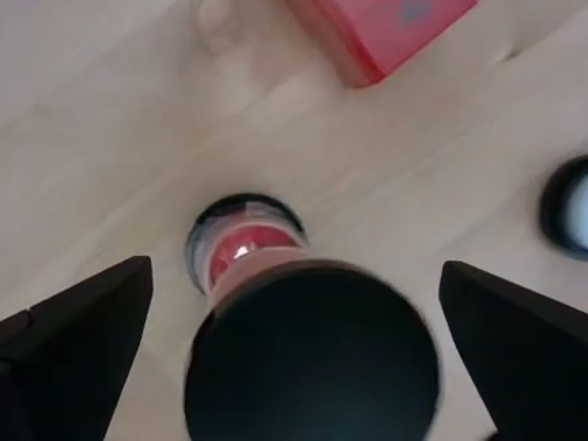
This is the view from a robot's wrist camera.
Would the red plug block seen at 377,0 be to the left of the fingers in this picture?
No
With fingertips that can travel 3.1 in in a straight line, would the gripper fail to reach the black round cap seen at 313,368?
No
On the screen, which way vertically is the black round cap seen at 313,368 from the red plug block seen at 377,0? Up or down?
down
Which way does the red plug block seen at 377,0 need to move relative to the camera to reach the black round cap seen at 313,368, farther or closer?
closer
